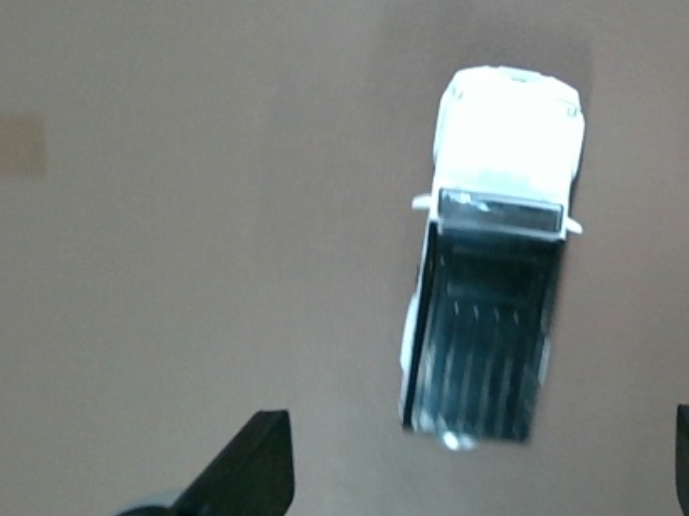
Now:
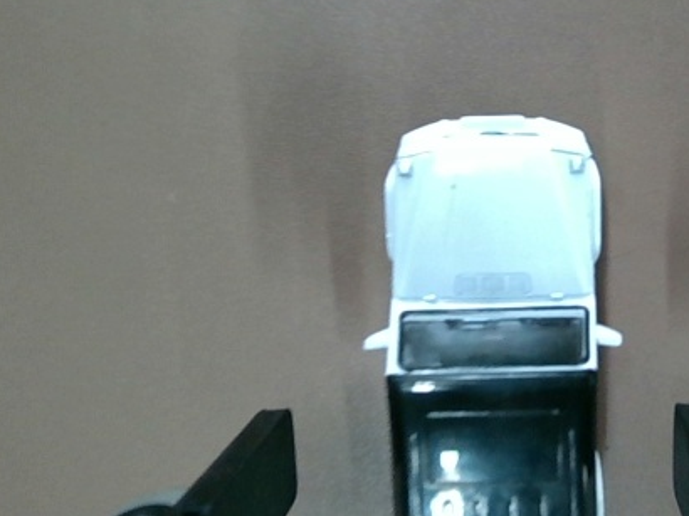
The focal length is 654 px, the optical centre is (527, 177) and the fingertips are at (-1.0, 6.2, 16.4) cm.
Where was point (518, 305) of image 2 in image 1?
[519, 196]
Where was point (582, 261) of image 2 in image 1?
[564, 176]
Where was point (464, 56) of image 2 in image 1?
[505, 26]
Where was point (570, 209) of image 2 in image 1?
[562, 140]
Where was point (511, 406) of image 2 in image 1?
[507, 251]
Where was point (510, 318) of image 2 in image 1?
[512, 203]
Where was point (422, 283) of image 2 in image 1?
[457, 171]
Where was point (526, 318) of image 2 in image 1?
[523, 205]
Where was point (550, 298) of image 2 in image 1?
[540, 196]
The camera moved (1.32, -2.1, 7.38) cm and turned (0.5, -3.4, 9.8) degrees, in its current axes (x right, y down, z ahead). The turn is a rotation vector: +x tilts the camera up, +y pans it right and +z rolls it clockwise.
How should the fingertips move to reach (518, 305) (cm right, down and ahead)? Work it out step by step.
In image 1: (519, 196)
Lens distortion: small
With the camera's turn undone = (519, 196) rotated by (-0.5, 3.4, -9.8) degrees = (561, 199)
Disparity in y = 199 - 305 = -106 px
Pixels from centre = 199 - 177 = 22 px
Depth = (focal length × move down - pixels from centre × move ahead) / disparity = (654 × (-2.1) - 22 × 7.38) / (-106) = (-1373.4 - 162.36) / (-106) = -1535.76 / (-106) = 14.5 cm
Right of the camera = (x - centre x) × depth / focal length = (518 - 527) × 14.5 / 654 = -0.2 cm
Down from the camera = (y - centre y) × depth / focal length = (305 - 177) × 14.5 / 654 = 2.8 cm
Offset = (right, down, depth) - fingertips = (-0.2, 2.8, 14.5) - (-1.0, 6.2, 16.4) = (0.8, -3.4, -1.9) cm
Would closing now pinch that exact spot? no
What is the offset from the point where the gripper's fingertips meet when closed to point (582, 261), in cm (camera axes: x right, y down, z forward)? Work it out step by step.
In image 1: (564, 176)
Lens distortion: small
With the camera's turn undone = (564, 176) rotated by (-0.5, 3.4, -9.8) degrees = (603, 172)
Disparity in y = 172 - 261 = -89 px
Pixels from centre = 172 - 177 = -5 px
Depth = (focal length × move down - pixels from centre × move ahead) / disparity = (654 × (-2.1) - (-5) × 7.38) / (-89) = (-1373.4 - (-36.9)) / (-89) = -1336.5 / (-89) = 15.0 cm
Right of the camera = (x - centre x) × depth / focal length = (582 - 527) × 15.0 / 654 = 1.3 cm
Down from the camera = (y - centre y) × depth / focal length = (261 - 177) × 15.0 / 654 = 1.9 cm
Offset = (right, down, depth) - fingertips = (1.3, 1.9, 15.0) - (-1.0, 6.2, 16.4) = (2.3, -4.3, -1.4) cm
Would closing now pinch that exact spot? no
